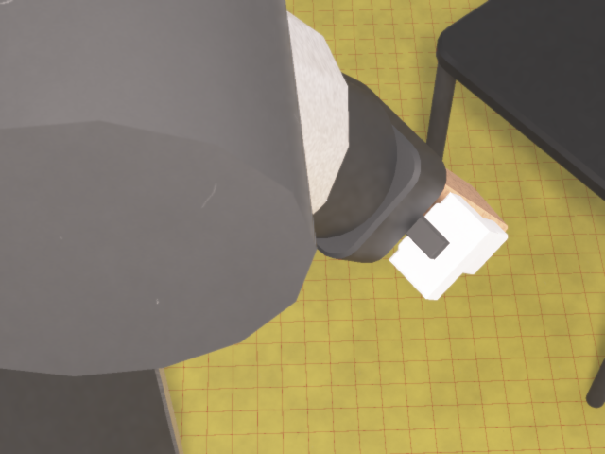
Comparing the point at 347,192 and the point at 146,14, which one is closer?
the point at 146,14

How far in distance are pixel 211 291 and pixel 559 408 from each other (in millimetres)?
1491

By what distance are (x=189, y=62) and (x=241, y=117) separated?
15 millimetres

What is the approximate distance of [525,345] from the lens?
172.3 cm

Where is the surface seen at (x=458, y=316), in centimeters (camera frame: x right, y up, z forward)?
(24.7, -14.1, 175.2)

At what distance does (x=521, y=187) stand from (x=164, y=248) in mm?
1705

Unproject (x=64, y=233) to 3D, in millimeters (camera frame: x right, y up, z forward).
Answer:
(-49, -1, 227)

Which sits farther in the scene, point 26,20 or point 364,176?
point 364,176

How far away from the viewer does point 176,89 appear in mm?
212

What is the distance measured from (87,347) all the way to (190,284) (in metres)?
0.037

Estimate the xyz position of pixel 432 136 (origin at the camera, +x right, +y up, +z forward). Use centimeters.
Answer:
(18.6, 13.0, 159.3)

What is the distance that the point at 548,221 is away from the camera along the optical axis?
185.2cm

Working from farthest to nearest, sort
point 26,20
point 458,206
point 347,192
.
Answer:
point 458,206, point 347,192, point 26,20

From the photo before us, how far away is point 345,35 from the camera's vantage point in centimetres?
208.9

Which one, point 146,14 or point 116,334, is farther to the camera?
point 116,334

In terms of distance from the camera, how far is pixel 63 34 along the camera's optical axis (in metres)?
0.211

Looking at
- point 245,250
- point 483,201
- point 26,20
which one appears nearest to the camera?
point 26,20

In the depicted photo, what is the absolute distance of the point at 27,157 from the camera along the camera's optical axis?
8.11 inches

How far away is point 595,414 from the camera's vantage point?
1.658m

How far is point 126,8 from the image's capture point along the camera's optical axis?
0.218 meters

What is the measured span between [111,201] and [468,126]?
1786 millimetres

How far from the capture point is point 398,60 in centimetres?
205.4

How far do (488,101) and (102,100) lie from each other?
1.256 meters
